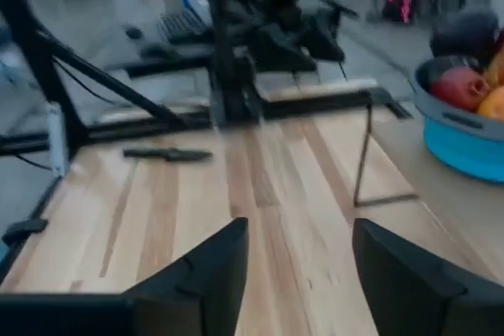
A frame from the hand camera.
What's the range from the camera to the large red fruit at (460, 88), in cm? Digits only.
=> 27.8
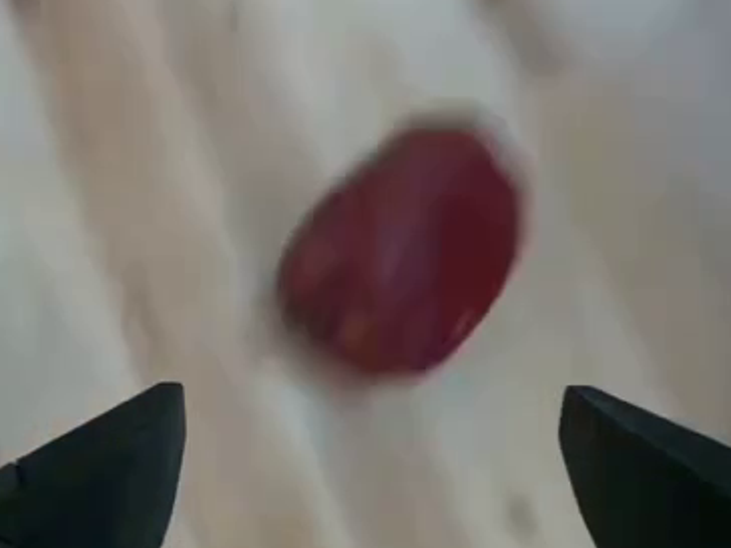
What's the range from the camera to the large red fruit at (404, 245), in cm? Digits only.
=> 17.2
